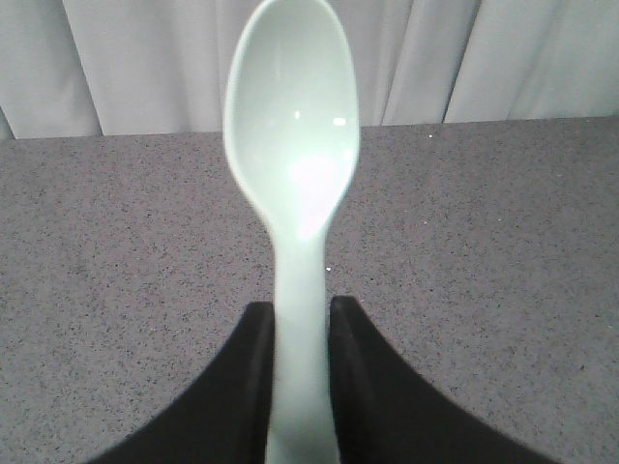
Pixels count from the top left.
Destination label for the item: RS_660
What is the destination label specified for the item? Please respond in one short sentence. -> The destination label is RS_660.
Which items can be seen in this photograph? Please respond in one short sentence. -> A spoon, a pair of dark gripper fingers, a speckled surface and a pale backdrop are in view.
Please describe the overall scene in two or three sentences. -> A single utensil is positioned upright in the frame, with its rounded bowl at the top and its handle running down between two dark gripper fingers. Behind it is a flat, speckled surface. A pale backdrop with vertical folds or panels runs along the top of the image.
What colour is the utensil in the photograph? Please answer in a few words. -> Pale mint green.
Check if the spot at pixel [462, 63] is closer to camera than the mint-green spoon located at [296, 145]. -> No.
